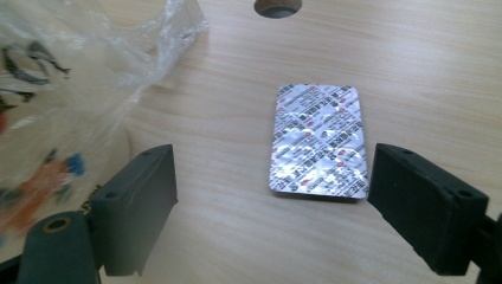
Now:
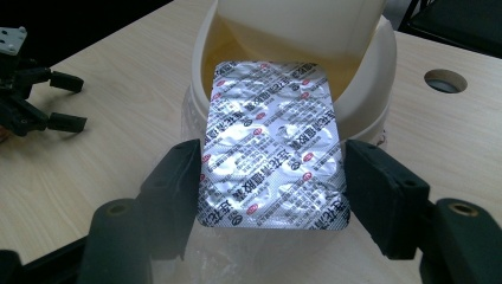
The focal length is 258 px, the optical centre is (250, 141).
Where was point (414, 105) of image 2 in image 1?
[238, 42]
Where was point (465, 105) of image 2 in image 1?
[299, 29]
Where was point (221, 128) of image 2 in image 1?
moved
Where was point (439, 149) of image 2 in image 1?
[263, 92]
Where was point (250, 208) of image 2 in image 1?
moved
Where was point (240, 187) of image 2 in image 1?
moved
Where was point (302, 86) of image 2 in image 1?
moved
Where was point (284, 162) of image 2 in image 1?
moved
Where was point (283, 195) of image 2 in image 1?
moved
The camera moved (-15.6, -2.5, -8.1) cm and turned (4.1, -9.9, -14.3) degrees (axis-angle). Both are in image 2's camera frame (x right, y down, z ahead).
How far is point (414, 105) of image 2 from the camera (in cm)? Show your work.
Same point in image 1: (238, 42)
Lens distortion: small
Without the rotation = (238, 42) rotated by (-4.1, 9.9, 14.3) degrees = (305, 67)
Parallax in x = 305 − 414 = -109 px
Pixels from centre = 305 − 250 = 55 px
Depth = (focal length × move right − pixels from centre × move ahead) / parallax = (258 × (-15.6) − 55 × (-8.1)) / (-109) = (-4024.8 − (-445.5)) / (-109) = -3579.3 / (-109) = 32.8 cm
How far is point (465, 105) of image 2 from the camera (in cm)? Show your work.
Same point in image 1: (299, 29)
Lens distortion: small
Without the rotation = (299, 29) rotated by (-4.1, 9.9, 14.3) degrees = (370, 66)
Parallax in x = 370 − 465 = -95 px
Pixels from centre = 370 − 250 = 120 px
Depth = (focal length × move right − pixels from centre × move ahead) / parallax = (258 × (-15.6) − 120 × (-8.1)) / (-95) = (-4024.8 − (-972)) / (-95) = -3052.8 / (-95) = 32.1 cm
